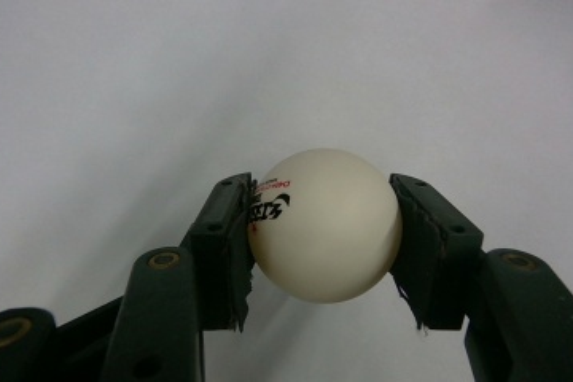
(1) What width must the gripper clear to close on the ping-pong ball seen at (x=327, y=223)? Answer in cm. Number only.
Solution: 3.4
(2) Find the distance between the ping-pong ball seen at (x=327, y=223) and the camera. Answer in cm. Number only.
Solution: 7.0
